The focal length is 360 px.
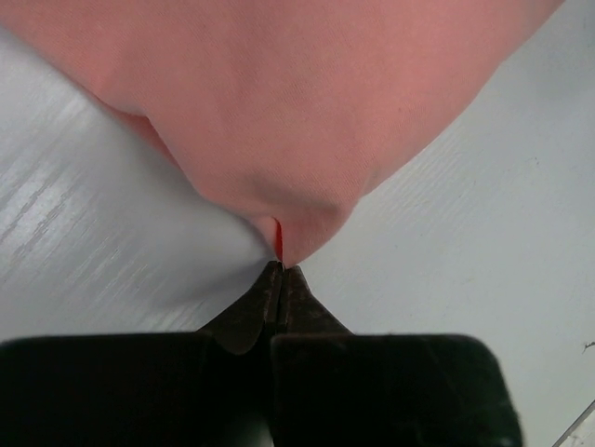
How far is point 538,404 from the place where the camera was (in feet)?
0.897

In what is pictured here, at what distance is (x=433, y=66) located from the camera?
11.0cm

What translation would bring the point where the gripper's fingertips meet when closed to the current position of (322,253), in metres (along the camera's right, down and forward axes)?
(0.015, -0.006, 0.005)

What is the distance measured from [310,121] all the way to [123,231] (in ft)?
0.237

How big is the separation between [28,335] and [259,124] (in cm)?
10.6

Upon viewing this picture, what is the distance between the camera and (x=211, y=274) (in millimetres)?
139

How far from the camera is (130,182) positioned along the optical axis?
118 millimetres

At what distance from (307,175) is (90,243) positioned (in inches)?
2.96

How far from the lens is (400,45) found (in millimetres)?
104

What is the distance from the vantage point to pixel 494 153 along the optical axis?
172 millimetres

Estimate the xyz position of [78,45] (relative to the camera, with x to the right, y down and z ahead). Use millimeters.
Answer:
(-60, -50, 97)

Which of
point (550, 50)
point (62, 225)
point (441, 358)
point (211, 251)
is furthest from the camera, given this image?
point (550, 50)

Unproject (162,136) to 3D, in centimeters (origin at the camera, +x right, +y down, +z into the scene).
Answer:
(-4.1, -2.7, 10.7)

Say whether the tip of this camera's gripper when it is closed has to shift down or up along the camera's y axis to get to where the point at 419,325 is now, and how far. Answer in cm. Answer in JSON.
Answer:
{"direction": "down", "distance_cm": 3.5}

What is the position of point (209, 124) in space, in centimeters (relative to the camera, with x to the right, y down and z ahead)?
(-2.6, -3.0, 10.6)

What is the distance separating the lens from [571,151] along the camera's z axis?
7.53 inches

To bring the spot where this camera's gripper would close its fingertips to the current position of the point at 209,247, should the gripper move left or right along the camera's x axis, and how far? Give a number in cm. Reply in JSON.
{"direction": "left", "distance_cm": 2.8}

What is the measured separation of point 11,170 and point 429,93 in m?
0.127

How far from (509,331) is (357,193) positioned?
0.576 ft

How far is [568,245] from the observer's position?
0.219 meters

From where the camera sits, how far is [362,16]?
9.9cm

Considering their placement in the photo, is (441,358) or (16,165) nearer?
(441,358)

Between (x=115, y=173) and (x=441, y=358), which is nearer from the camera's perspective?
(x=441, y=358)

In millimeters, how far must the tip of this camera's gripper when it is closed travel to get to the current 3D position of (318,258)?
15

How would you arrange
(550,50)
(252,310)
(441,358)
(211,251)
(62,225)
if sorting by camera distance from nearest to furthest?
(441,358) → (252,310) → (62,225) → (211,251) → (550,50)

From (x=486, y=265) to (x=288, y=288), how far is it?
135 mm

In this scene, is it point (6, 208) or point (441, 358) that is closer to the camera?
point (441, 358)
